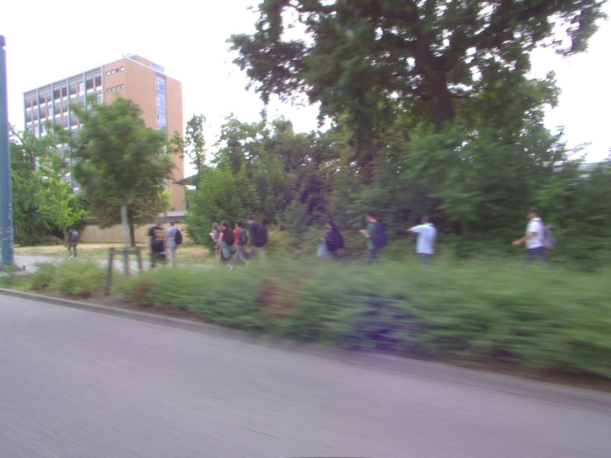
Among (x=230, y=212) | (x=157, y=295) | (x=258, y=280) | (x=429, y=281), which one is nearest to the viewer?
(x=429, y=281)

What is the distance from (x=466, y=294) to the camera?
4209 mm

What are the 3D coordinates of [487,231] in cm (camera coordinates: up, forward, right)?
(-6, 1039, 517)

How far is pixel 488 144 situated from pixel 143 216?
2602cm

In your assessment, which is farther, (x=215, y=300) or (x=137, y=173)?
(x=137, y=173)

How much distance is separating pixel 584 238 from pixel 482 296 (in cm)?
667

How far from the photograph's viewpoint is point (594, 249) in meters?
8.40

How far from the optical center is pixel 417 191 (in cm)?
1066

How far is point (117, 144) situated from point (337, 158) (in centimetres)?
1837

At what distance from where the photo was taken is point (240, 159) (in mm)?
22376

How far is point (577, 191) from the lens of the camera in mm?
9170

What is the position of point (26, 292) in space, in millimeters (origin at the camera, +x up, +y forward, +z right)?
(-1557, 9913, -7039)

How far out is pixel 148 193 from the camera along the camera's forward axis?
97.8ft

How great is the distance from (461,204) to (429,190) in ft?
6.55

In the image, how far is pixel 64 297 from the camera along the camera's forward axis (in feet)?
30.2

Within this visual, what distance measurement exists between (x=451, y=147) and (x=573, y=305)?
270 inches

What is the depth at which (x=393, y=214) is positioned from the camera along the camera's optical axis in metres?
11.7

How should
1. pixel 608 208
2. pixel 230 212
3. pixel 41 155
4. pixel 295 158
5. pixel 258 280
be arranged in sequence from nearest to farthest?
pixel 258 280
pixel 608 208
pixel 230 212
pixel 295 158
pixel 41 155

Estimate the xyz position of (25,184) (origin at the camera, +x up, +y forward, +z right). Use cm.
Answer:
(381, 3489, -2482)

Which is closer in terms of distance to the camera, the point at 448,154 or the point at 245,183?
the point at 448,154

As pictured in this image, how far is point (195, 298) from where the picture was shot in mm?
6404

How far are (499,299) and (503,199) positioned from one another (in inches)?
296

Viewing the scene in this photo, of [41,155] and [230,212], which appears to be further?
[41,155]
